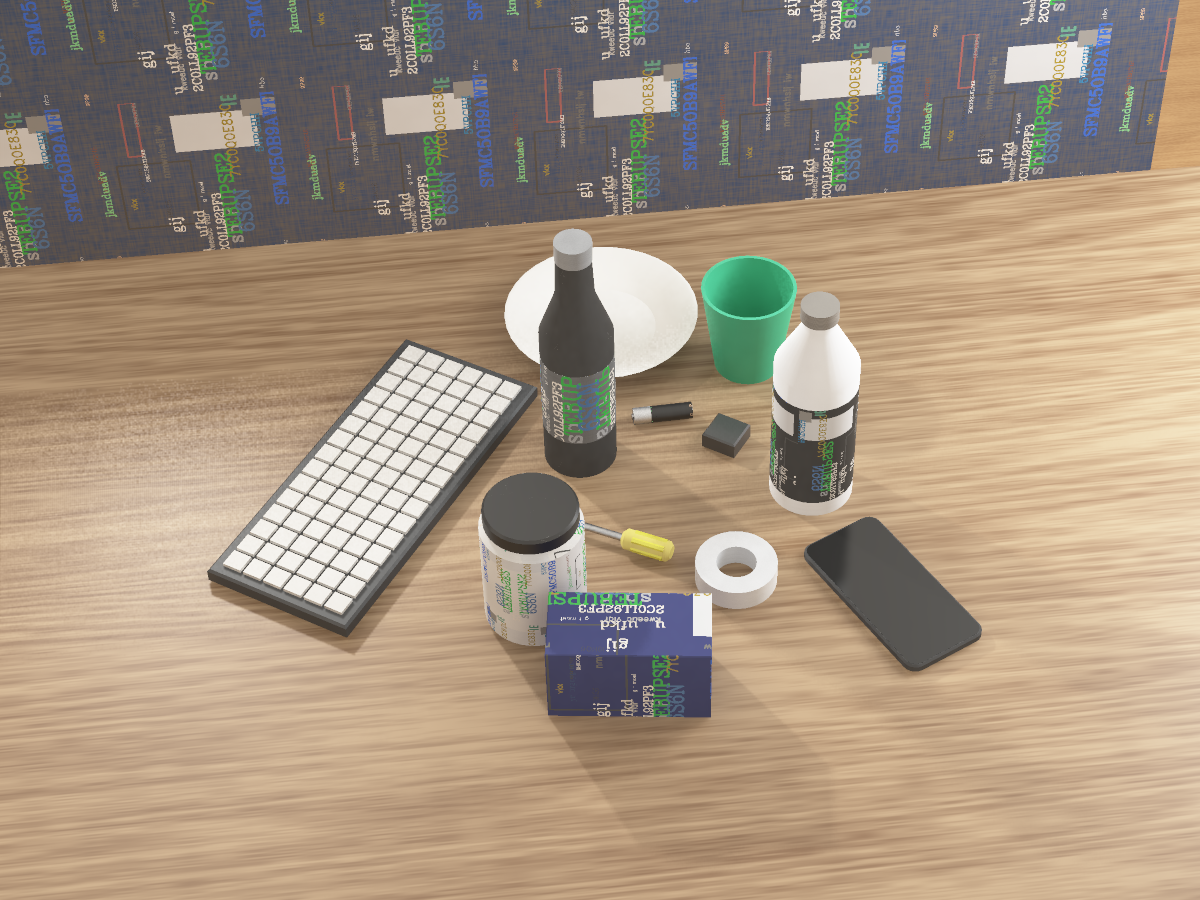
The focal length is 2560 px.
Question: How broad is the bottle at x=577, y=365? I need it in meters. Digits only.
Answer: 0.06

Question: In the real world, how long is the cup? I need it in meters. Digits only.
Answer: 0.11

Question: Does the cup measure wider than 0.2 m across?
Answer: No

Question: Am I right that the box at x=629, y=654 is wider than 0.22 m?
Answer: No

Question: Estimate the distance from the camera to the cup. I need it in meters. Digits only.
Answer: 2.20

